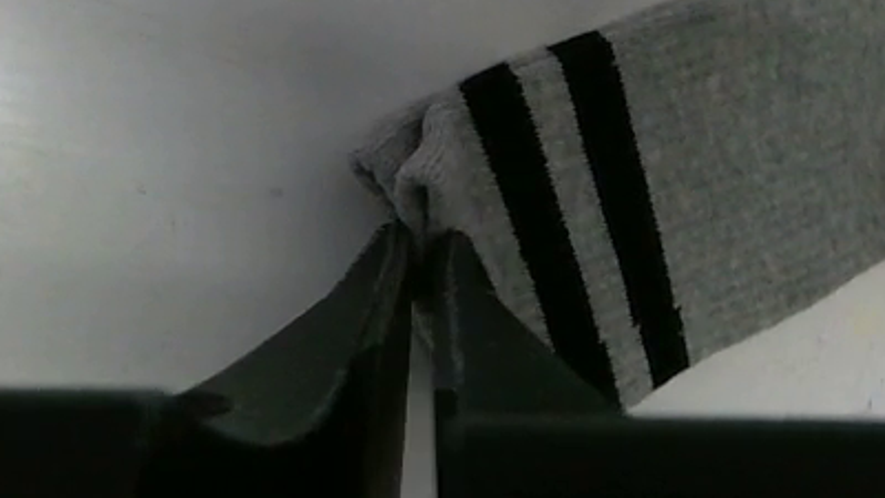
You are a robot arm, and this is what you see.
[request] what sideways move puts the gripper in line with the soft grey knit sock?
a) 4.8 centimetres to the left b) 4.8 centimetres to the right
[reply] b
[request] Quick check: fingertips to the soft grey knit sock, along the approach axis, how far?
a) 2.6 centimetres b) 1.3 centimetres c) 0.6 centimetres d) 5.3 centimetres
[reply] a
